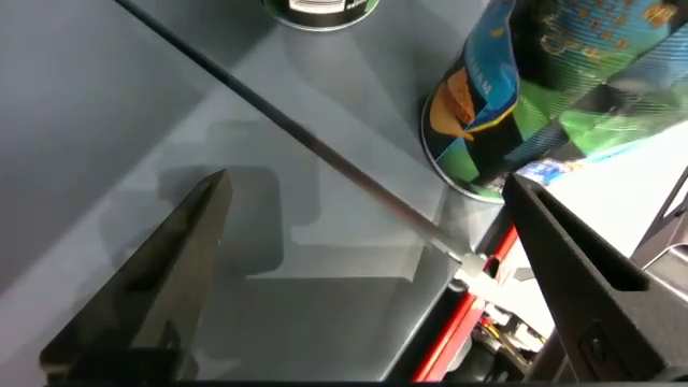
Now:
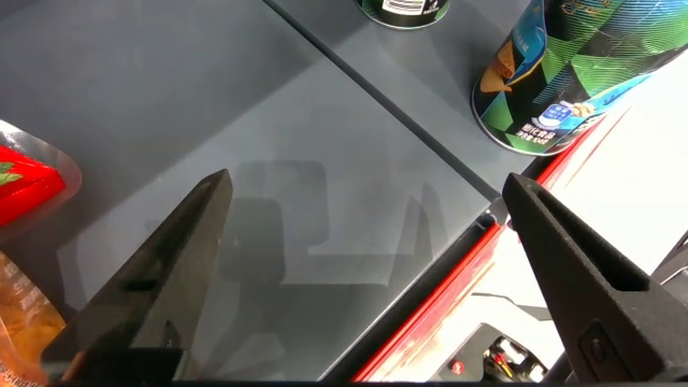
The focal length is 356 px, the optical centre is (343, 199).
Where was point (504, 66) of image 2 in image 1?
[459, 104]
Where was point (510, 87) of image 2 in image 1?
[470, 135]
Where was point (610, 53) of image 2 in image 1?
[622, 111]
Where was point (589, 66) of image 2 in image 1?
[588, 126]
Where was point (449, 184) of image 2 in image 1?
[403, 261]
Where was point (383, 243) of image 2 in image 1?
[322, 365]
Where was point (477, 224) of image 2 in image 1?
[445, 305]
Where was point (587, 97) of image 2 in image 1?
[583, 156]
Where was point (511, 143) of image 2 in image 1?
[478, 193]
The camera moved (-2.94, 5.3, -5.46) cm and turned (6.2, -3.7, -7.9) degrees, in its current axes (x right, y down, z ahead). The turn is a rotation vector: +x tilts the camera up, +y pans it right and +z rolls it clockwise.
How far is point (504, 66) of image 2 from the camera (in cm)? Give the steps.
In image 1: (459, 104)
Lens distortion: small
Corrected for the turn = (459, 104) rotated by (-6.2, 3.7, 7.9) degrees = (492, 161)
Disparity in y = 161 − 66 = 95 px
Pixels from centre = 161 − 199 = -38 px
Depth = (focal length × move down − pixels from centre × move ahead) / disparity = (356 × 5.3 − (-38) × (-5.46)) / 95 = (1886.8 − 207.48) / 95 = 1679.32 / 95 = 17.7 cm
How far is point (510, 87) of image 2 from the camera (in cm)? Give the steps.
In image 1: (470, 135)
Lens distortion: small
Corrected for the turn = (470, 135) rotated by (-6.2, 3.7, 7.9) degrees = (500, 193)
Disparity in y = 193 − 87 = 106 px
Pixels from centre = 193 − 199 = -6 px
Depth = (focal length × move down − pixels from centre × move ahead) / disparity = (356 × 5.3 − (-6) × (-5.46)) / 106 = (1886.8 − 32.76) / 106 = 1854.04 / 106 = 17.5 cm
